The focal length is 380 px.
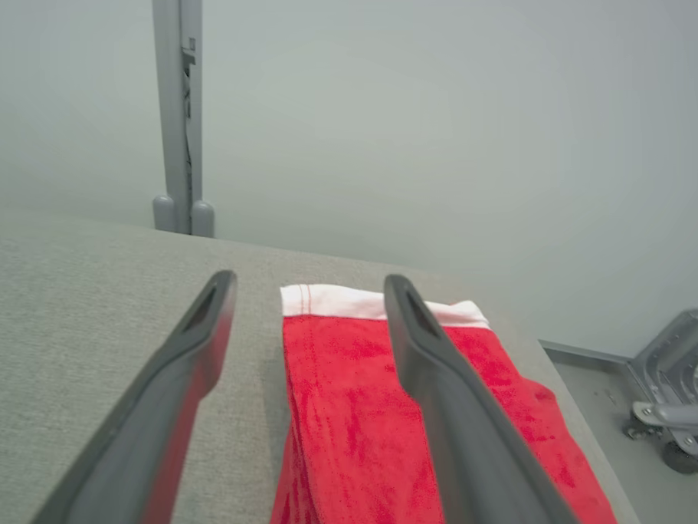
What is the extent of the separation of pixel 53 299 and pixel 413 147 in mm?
515

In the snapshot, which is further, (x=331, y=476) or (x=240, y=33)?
(x=240, y=33)

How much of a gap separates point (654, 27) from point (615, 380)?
74.7 centimetres

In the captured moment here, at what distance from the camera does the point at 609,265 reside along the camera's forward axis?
0.752 meters

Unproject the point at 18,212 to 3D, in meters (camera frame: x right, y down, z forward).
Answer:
(-0.349, -0.052, 0.358)

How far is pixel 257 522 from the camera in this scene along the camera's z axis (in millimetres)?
192

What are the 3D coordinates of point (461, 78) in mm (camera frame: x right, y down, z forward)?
(158, -259, 545)

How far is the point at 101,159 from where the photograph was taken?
0.594 metres

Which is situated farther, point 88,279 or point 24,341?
point 88,279

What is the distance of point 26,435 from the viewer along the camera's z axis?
0.190 metres

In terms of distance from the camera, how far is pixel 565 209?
0.675 metres

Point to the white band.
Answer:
(361, 302)

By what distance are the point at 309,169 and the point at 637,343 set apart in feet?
2.728

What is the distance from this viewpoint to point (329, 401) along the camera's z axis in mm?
188

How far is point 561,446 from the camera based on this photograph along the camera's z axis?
25.4 cm

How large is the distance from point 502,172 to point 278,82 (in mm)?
379

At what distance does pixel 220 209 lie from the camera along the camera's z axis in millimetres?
662

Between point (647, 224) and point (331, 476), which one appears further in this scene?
point (647, 224)
